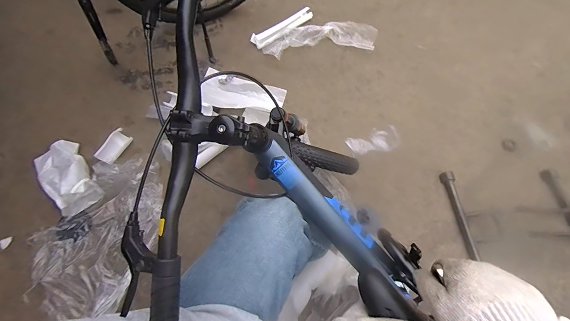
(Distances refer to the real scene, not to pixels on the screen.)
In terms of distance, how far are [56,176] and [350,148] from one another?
1.029 metres

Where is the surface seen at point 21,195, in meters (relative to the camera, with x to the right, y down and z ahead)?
(-0.939, 0.124, 1.044)

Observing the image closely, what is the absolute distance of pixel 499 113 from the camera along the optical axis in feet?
3.952

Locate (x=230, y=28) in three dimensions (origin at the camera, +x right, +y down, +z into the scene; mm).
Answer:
(-258, -622, 1388)

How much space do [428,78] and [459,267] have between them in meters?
1.205

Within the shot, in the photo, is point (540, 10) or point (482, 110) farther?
point (540, 10)

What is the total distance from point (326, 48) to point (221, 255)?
1.187 meters

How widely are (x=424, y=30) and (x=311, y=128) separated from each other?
86.5cm

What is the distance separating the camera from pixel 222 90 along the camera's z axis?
1243mm

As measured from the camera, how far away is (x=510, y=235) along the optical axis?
94.1 cm

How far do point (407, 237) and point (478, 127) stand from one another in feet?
1.845

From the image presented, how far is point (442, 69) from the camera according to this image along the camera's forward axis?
1.342 m

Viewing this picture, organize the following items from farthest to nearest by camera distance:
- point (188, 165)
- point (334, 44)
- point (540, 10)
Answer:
point (540, 10) > point (334, 44) > point (188, 165)

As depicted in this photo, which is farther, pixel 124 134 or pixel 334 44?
pixel 334 44

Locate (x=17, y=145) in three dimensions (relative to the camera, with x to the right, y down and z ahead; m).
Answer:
(-0.941, -0.052, 1.029)

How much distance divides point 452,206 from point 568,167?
1.709ft

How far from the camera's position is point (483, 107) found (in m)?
1.183

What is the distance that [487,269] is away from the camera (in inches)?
11.88

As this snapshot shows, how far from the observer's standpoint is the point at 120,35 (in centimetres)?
129.5

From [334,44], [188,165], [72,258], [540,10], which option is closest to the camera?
[188,165]

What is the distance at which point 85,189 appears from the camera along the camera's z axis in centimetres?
97.1

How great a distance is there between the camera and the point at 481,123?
116.9cm

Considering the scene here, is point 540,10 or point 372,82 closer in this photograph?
point 372,82
